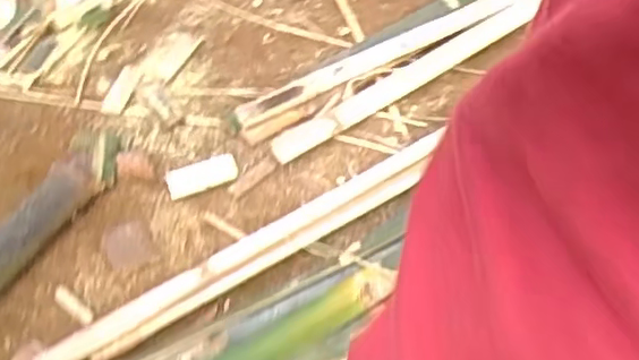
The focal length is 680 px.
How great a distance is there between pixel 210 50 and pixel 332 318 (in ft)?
1.74

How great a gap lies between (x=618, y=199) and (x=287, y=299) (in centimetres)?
53.5

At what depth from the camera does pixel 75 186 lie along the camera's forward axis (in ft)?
2.48

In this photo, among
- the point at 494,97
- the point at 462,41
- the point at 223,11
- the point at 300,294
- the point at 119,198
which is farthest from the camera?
the point at 223,11

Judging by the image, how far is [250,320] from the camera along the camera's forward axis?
630mm

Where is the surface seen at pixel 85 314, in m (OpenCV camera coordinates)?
(-0.242, 0.139, 0.705)

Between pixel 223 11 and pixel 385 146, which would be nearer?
pixel 385 146

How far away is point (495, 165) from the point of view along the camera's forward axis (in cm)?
14.5

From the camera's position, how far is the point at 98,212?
0.79 meters

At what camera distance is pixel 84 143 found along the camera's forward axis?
852 millimetres

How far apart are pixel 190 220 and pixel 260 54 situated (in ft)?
1.03

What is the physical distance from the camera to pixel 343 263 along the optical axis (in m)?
0.67

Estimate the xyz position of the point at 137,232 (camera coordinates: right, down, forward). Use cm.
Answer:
(-20.2, 5.9, 75.7)

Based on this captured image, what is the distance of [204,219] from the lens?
77.2 cm

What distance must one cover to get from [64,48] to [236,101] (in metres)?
0.30

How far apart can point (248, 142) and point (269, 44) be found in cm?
21.4

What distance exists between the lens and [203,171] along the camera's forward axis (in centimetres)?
81.0

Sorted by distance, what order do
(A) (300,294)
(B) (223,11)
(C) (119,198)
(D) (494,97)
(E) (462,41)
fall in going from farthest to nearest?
(B) (223,11) → (E) (462,41) → (C) (119,198) → (A) (300,294) → (D) (494,97)

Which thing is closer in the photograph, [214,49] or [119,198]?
[119,198]

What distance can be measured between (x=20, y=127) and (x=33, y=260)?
0.24 meters

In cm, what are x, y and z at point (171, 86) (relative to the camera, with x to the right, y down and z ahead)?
(-20.2, -12.8, 93.2)

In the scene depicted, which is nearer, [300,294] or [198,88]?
[300,294]

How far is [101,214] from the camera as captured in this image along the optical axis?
0.79 meters
